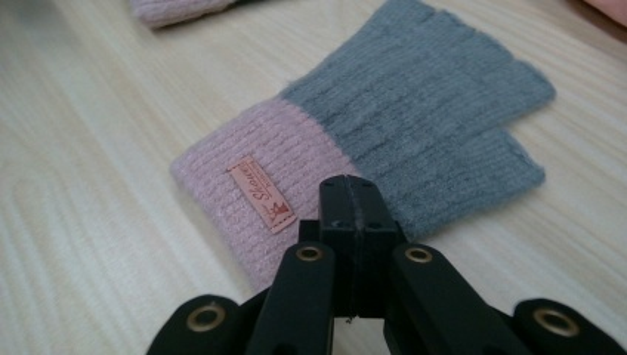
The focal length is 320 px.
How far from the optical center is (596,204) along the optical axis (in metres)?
0.126

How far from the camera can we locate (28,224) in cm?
13.2

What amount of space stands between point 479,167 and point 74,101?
19.0cm

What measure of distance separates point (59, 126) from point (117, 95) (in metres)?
0.030

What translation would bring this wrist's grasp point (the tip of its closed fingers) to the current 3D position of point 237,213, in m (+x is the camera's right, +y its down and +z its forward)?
(-0.036, 0.007, 0.005)

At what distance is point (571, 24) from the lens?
0.169 metres

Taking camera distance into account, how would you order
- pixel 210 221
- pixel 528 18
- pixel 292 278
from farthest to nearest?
pixel 528 18
pixel 210 221
pixel 292 278

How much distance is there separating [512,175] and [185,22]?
18.5 centimetres

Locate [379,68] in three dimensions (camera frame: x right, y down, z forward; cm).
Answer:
(3.2, -5.3, 15.6)

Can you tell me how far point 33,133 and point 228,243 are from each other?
0.115 meters

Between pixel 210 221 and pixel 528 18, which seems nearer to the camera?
pixel 210 221

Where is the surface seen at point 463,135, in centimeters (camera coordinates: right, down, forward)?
(6.0, -1.7, 12.7)

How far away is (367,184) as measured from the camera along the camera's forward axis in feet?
0.313

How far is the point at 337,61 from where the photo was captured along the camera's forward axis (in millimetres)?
162

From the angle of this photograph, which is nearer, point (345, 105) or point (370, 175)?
point (370, 175)

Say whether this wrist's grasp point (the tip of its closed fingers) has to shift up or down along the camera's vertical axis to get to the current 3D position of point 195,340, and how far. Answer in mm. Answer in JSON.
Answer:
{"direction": "down", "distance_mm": 19}

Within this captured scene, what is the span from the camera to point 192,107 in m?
0.156

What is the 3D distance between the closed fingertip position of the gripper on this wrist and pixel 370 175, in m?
0.015

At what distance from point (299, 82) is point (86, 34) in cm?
13.0

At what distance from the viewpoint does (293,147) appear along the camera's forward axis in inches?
4.77

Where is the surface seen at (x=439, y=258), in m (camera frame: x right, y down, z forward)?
(0.027, 0.017, 0.068)

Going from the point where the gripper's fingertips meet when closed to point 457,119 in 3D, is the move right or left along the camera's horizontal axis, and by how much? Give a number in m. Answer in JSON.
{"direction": "right", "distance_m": 0.051}

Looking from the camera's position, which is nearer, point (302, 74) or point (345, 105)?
point (345, 105)

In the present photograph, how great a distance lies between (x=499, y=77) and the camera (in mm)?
155

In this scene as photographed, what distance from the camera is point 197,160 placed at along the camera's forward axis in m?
0.121

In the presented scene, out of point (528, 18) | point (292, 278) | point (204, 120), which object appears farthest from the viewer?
point (528, 18)

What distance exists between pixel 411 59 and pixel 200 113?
0.107 m
